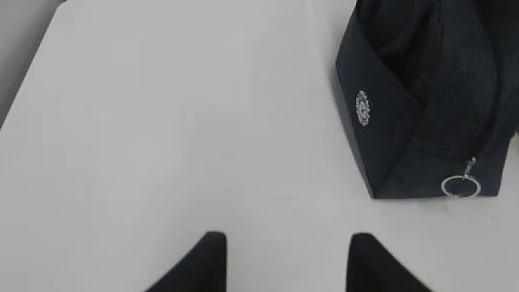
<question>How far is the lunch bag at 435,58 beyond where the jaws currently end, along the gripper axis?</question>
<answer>~8.2 in.</answer>
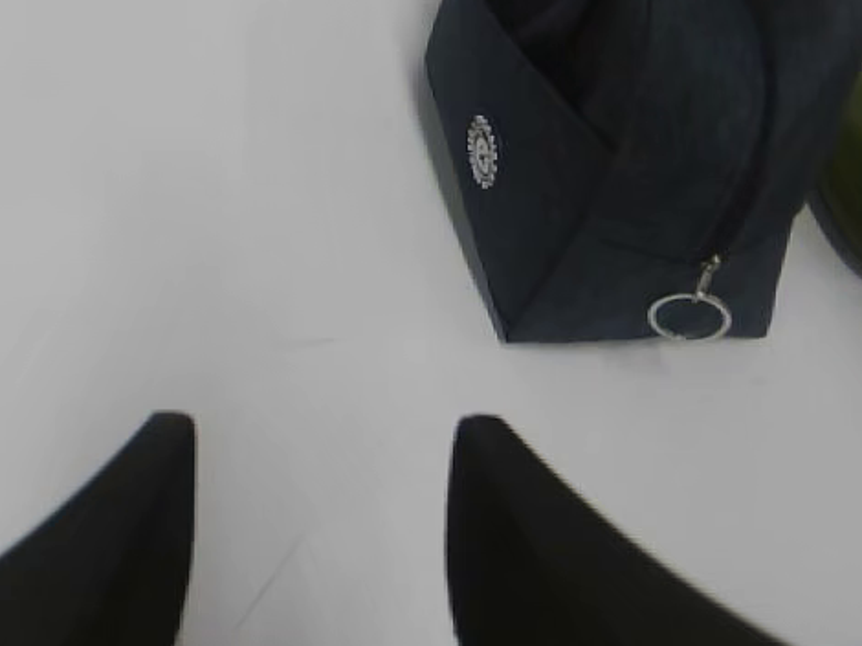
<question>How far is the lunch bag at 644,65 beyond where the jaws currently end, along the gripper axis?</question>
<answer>~8.0 in.</answer>
